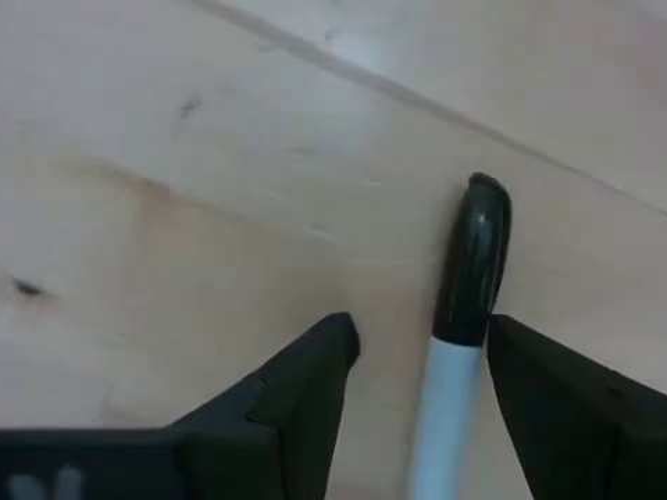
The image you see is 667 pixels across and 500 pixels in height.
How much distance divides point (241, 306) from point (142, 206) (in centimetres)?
2.8

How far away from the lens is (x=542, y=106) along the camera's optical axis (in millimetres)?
93

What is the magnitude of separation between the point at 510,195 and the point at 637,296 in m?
0.038

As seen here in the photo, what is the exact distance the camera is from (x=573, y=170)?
0.094 m

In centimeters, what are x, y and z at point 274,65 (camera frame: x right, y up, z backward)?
(-1.2, 3.7, -9.1)

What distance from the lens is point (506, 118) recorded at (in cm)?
9.3

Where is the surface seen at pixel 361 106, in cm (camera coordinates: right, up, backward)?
(0.6, 2.9, -9.2)

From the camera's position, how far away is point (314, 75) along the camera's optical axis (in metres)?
0.091

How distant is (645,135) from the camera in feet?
0.308

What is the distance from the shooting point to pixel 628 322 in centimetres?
9.7

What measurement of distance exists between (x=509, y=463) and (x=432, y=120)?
0.078 m

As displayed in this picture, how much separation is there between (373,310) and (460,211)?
0.028 m

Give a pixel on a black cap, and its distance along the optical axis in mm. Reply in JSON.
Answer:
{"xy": [460, 313], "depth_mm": 91}

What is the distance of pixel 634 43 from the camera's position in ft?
0.303

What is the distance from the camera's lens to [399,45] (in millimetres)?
91
